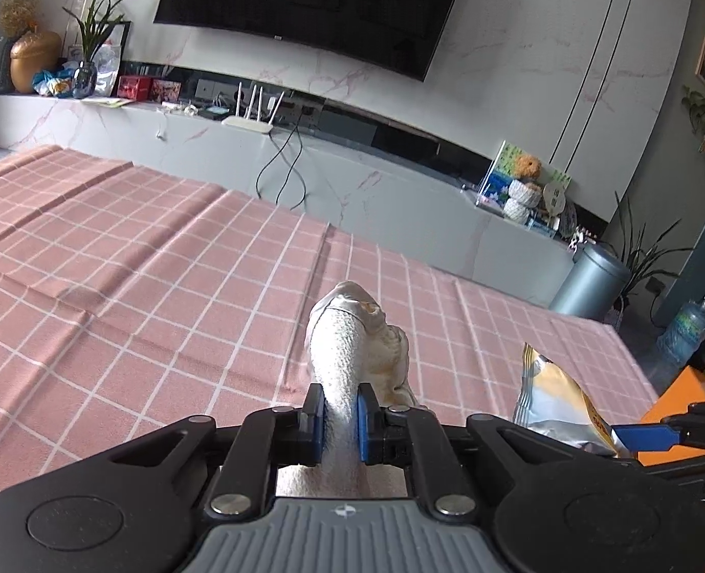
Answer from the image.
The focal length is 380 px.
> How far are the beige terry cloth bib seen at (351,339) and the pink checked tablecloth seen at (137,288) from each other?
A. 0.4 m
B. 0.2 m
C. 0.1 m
B
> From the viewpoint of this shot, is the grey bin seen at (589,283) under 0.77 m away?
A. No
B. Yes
A
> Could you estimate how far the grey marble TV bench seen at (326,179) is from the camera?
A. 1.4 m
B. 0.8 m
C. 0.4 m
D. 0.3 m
A
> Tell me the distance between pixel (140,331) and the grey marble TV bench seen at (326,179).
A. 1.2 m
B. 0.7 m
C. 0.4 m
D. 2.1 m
A
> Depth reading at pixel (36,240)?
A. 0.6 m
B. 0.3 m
B
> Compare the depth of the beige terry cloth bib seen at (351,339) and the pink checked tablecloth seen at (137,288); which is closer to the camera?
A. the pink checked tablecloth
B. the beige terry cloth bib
B
